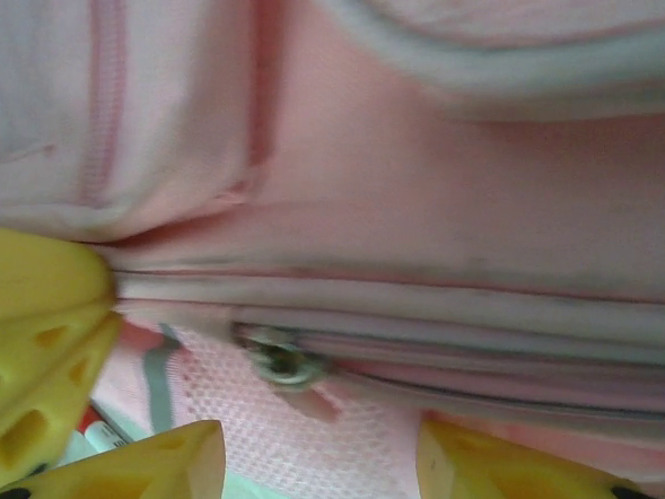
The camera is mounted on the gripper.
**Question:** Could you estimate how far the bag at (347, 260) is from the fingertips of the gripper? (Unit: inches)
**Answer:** About 1.6 inches from the bag at (347, 260).

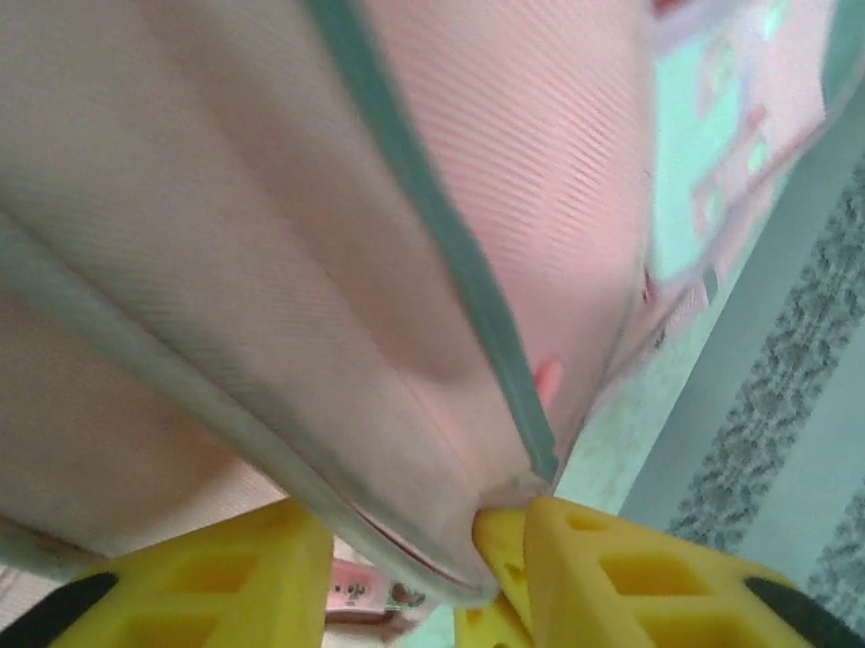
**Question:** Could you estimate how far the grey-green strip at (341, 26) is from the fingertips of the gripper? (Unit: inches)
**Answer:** About 3.3 inches from the grey-green strip at (341, 26).

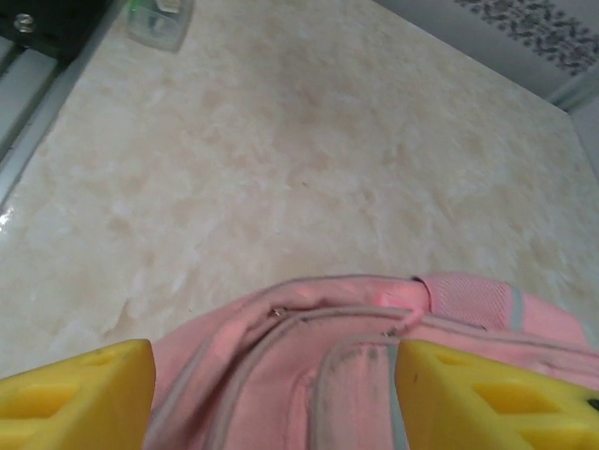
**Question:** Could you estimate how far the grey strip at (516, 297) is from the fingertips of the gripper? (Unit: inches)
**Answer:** About 12.2 inches from the grey strip at (516, 297).

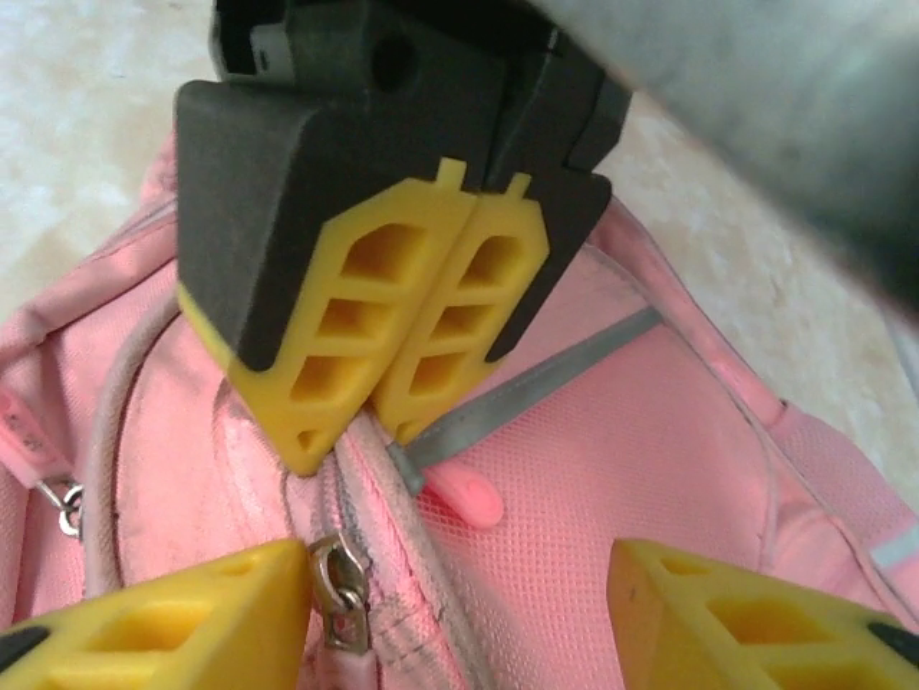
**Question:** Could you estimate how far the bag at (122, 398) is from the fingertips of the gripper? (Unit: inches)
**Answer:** About 3.1 inches from the bag at (122, 398).

